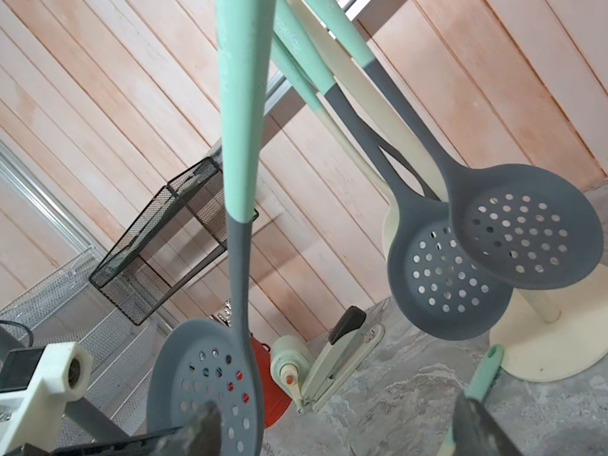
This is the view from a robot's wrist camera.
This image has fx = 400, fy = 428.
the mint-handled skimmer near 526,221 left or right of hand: Right.
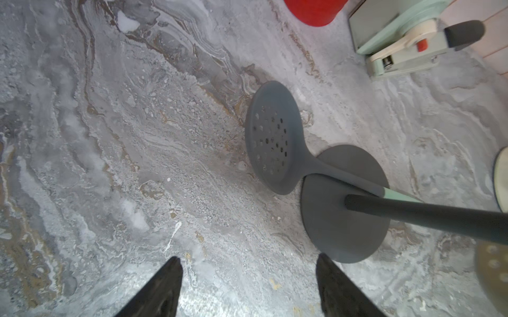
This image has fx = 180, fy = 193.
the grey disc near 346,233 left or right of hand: Right.
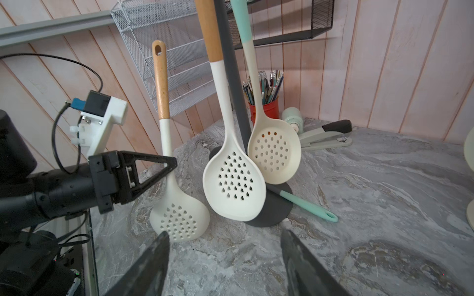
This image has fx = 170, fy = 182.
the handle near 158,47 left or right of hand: Left.
